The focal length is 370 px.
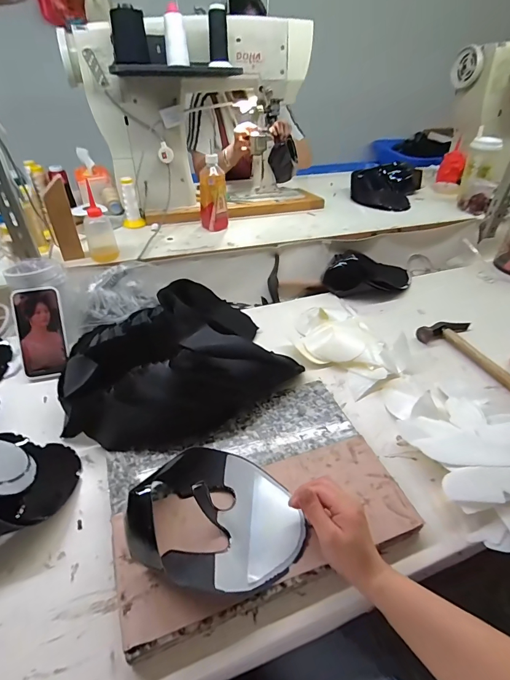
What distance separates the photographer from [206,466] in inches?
20.26

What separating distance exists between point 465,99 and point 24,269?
4.674 ft

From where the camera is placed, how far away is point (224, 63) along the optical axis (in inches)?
33.58

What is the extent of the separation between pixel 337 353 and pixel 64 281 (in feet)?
1.829

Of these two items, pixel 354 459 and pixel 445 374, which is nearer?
pixel 354 459

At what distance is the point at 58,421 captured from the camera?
617mm

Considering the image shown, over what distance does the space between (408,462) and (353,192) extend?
0.926m

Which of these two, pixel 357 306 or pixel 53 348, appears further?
pixel 357 306

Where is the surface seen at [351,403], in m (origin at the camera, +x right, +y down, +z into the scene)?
(0.178, 0.117, 0.679)

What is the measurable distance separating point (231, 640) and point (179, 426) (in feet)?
0.879

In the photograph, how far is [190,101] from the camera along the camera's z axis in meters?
1.250

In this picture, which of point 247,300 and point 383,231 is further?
point 383,231

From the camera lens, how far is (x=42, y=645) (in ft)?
1.296

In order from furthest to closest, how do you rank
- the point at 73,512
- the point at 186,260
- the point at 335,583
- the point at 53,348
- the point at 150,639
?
the point at 186,260 → the point at 53,348 → the point at 73,512 → the point at 335,583 → the point at 150,639

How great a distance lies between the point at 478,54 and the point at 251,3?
2.332ft

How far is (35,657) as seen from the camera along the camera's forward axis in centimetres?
38.7

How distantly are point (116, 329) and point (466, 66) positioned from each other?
53.71 inches

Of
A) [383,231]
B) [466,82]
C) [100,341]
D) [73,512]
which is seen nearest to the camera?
[73,512]

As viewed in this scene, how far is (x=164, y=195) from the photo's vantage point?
1.014 m

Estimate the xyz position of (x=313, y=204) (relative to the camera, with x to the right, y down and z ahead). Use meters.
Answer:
(0.181, -0.417, 1.129)

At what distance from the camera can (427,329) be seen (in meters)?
0.804

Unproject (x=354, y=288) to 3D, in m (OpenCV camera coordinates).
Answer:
(0.252, -0.130, 0.926)

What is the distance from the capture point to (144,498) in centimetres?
42.4
